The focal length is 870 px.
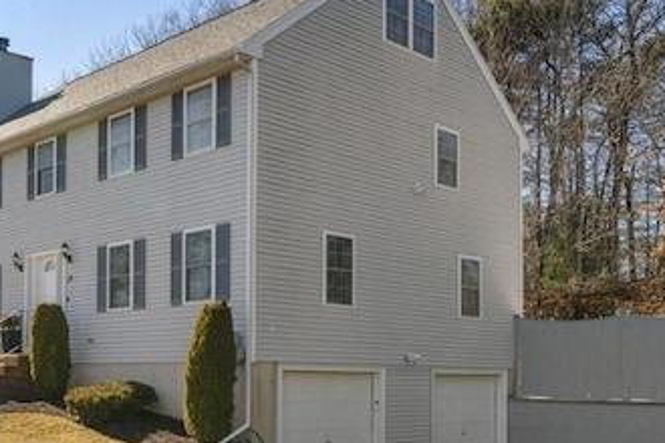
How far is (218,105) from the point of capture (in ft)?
45.5

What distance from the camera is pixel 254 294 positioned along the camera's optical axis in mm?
12877

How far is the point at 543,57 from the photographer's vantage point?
2762cm

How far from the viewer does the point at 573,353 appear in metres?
17.2

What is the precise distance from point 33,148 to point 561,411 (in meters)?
11.9

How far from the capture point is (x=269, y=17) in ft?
48.8

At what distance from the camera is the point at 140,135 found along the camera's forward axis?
15247mm

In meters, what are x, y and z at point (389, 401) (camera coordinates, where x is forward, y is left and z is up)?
(15.10, -0.98, -3.12)

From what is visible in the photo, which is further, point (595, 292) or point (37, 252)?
point (595, 292)

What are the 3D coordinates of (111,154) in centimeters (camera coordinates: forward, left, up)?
(1587, 407, 125)

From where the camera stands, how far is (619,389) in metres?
16.4

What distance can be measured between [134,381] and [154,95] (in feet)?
16.1

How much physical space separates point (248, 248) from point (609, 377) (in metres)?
7.65

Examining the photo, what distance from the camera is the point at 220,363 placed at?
40.8 ft

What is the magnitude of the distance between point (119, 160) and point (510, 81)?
1529 centimetres

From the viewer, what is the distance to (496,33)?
27476 millimetres

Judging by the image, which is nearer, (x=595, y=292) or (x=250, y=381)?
(x=250, y=381)

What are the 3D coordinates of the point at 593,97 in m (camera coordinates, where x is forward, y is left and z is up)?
(26.62, -7.58, 3.60)

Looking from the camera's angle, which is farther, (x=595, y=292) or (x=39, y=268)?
(x=595, y=292)

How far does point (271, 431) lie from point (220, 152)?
4.40 meters

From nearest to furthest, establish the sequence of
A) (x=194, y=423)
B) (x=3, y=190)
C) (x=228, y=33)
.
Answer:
(x=194, y=423), (x=228, y=33), (x=3, y=190)

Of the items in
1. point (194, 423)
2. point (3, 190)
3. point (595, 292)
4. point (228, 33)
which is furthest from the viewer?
point (595, 292)

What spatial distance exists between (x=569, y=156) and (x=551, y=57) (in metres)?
3.13
